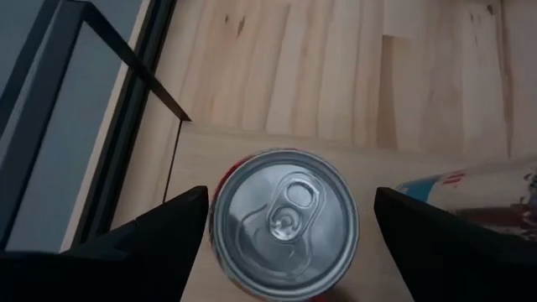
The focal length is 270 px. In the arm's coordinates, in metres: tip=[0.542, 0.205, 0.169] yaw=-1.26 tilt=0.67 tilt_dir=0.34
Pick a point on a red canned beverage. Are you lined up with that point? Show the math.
Red canned beverage: pixel (284, 213)
Going straight down, the gripper lands at: (295, 200)
Gap right in the picture ≈ -0.005 m
Gap up in the picture ≈ -0.006 m
Picture right, in the arm's axes = (cos(yaw), sin(yaw)) = (cos(-1.26), sin(-1.26)) = (0.306, -0.952)
Picture up, in the arm's axes = (-sin(yaw), cos(yaw)) = (0.952, 0.306)
Move = gap right · picture right + gap up · picture up = -0.005 · (0.306, -0.952) + (-0.006) · (0.952, 0.306) = (-0.007, 0.003) m
Target = tip + move = (0.542, 0.205) + (-0.007, 0.003) = (0.535, 0.208) m
Distance to move = √((-0.007)² + 0.003²) = 0.008 m
Lined up (within 0.02 m)? 0.008 < 0.02, so yes
